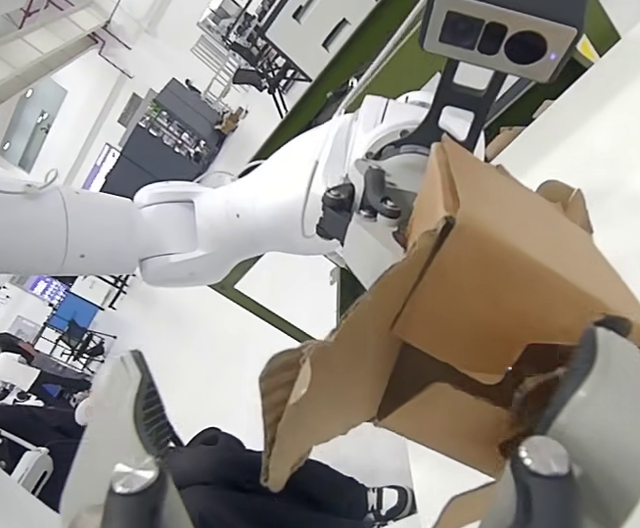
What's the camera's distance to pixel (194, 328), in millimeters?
3201 millimeters.
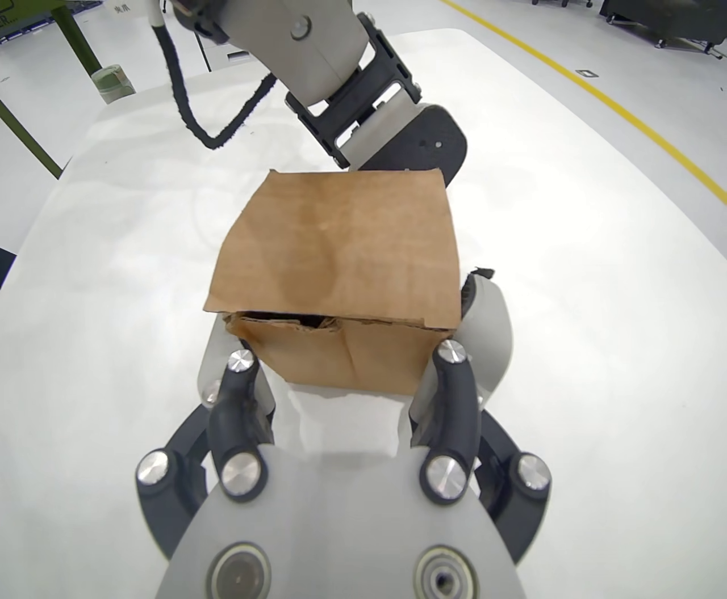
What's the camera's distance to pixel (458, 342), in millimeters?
81 millimeters.
